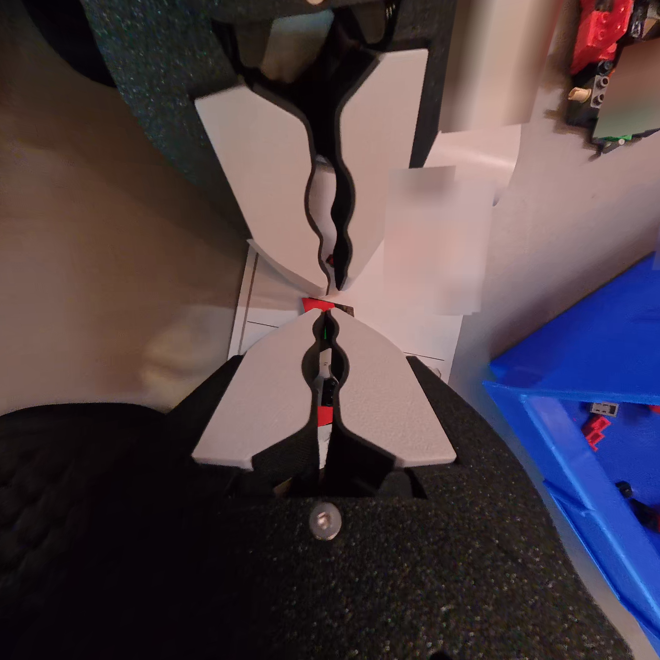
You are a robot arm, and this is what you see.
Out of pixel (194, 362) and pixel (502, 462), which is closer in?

pixel (502, 462)

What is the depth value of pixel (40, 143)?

143 millimeters

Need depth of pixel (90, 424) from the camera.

139 millimeters

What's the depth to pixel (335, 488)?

159 millimeters

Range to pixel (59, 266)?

147 millimeters

